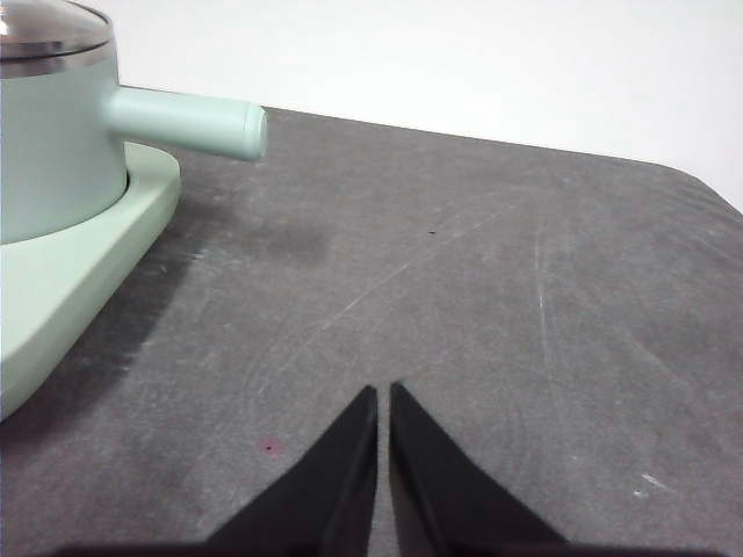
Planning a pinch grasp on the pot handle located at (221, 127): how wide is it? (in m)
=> 0.028
